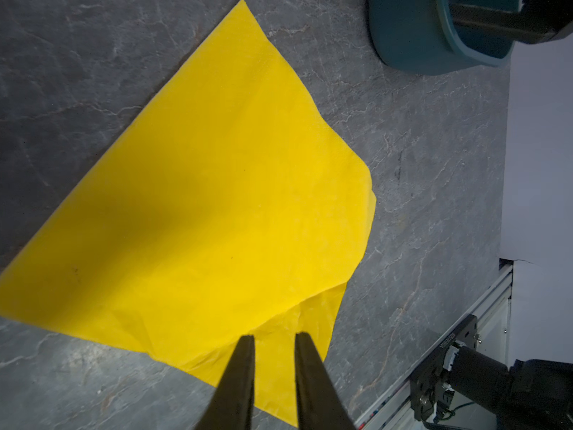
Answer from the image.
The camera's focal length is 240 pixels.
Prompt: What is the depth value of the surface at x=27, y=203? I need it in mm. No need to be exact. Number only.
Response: 103

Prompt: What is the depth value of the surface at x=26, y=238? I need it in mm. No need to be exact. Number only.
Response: 104

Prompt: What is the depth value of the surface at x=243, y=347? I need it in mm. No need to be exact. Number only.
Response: 84

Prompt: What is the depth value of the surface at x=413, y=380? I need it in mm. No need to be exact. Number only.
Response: 339

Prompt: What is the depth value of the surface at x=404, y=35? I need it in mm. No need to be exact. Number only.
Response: 197

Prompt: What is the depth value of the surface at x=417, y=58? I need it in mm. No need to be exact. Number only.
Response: 211

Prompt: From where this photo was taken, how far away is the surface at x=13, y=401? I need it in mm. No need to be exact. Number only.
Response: 107

